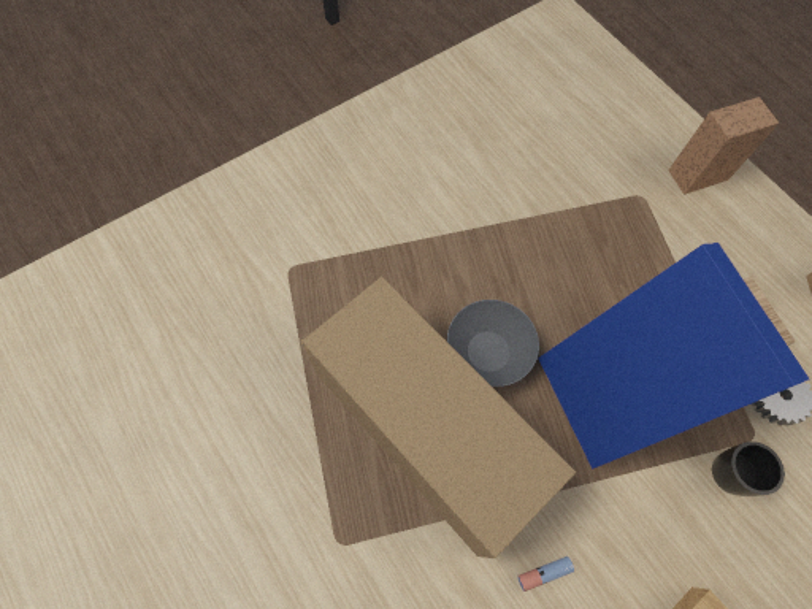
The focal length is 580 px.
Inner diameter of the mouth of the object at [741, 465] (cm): 4
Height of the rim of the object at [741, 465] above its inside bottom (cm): 4
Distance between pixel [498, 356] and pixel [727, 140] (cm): 33
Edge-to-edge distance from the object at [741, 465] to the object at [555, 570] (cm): 16
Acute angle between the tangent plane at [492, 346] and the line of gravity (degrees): 90
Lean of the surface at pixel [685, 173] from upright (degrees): 0
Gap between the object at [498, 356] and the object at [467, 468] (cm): 1
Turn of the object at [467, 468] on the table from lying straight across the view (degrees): 48
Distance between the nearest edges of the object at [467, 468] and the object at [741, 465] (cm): 16
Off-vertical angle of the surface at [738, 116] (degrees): 90
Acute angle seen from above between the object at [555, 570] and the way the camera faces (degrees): 69
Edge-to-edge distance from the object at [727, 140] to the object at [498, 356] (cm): 27
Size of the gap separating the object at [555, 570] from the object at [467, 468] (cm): 4
